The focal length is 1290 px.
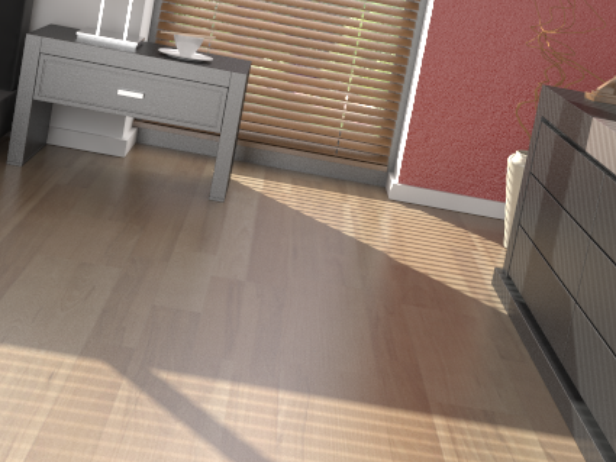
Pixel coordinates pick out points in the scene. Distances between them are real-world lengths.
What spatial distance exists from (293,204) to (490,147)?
83cm

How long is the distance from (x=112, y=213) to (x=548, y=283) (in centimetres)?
132

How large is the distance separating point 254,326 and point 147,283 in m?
0.33

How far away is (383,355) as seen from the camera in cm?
296

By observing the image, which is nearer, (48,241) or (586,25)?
(48,241)

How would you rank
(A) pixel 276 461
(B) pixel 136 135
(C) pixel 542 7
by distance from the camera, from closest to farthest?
(A) pixel 276 461 < (C) pixel 542 7 < (B) pixel 136 135

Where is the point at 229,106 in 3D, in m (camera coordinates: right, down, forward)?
(-0.25, -0.40, 4.09)

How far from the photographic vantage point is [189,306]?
10.0 feet

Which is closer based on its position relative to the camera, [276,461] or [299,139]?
[276,461]

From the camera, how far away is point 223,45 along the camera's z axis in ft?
15.6

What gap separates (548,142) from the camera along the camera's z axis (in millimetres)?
3417

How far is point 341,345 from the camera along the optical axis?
297 centimetres

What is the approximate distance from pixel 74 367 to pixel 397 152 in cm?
251

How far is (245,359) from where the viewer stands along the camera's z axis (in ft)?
9.07

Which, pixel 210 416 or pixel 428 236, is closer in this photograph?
pixel 210 416

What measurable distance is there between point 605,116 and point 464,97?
5.18ft

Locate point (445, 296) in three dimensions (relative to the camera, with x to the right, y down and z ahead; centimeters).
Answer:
(38, 18, 355)

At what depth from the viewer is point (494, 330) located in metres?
3.31

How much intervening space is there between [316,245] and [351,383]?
1.13 metres

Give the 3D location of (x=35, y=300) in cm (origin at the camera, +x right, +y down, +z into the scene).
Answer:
(-60, 15, 289)

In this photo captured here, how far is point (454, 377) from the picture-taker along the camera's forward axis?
290 cm

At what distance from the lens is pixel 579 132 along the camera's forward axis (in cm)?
311

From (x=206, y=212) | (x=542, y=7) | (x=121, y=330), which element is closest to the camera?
(x=121, y=330)
